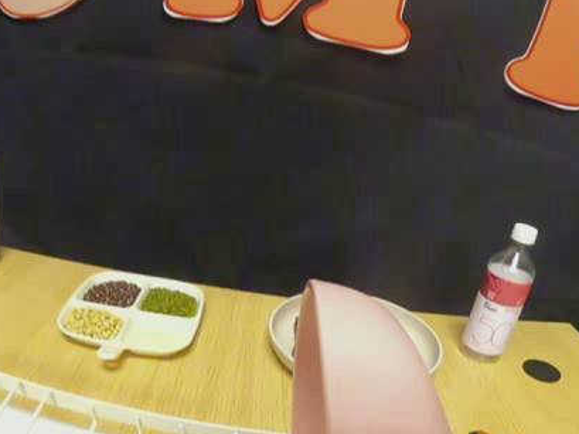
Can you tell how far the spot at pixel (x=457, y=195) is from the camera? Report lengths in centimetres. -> ~65.0 cm
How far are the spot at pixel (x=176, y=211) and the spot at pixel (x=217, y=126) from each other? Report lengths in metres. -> ~0.155 m
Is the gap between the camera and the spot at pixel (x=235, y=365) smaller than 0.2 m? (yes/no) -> No
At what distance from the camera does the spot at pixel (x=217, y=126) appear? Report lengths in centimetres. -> ~64.8 cm
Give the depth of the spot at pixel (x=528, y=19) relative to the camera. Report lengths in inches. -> ~22.3 in
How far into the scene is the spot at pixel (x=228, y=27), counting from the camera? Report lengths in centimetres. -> ~60.6 cm
